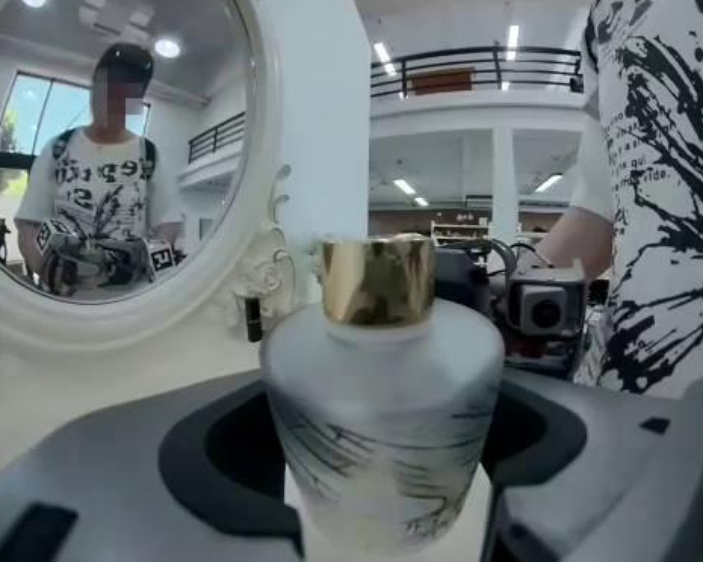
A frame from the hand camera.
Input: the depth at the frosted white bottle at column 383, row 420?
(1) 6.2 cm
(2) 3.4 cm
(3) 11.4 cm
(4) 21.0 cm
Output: (1) 6.2 cm
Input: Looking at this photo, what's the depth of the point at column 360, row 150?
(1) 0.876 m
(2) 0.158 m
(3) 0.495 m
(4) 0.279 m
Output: (1) 0.876 m
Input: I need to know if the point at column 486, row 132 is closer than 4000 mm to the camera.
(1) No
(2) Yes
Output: (2) Yes
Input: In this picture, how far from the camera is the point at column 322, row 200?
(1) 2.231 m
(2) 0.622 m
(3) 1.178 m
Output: (2) 0.622 m
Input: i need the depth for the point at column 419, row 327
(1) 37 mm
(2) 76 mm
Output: (2) 76 mm
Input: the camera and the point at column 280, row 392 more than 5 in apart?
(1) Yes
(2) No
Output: (2) No
